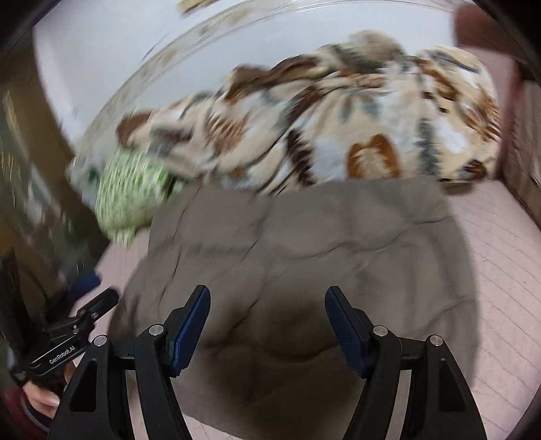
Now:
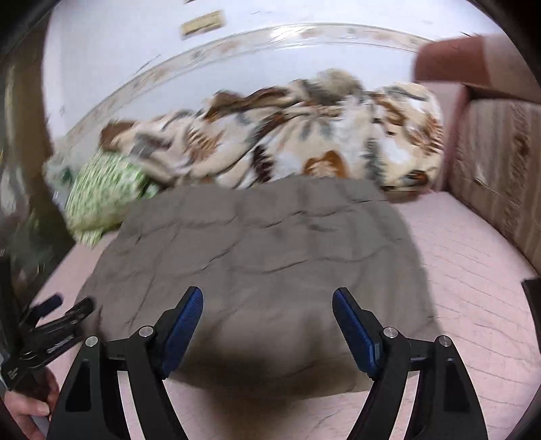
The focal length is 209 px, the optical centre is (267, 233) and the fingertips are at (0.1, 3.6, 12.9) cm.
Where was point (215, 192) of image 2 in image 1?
[235, 203]
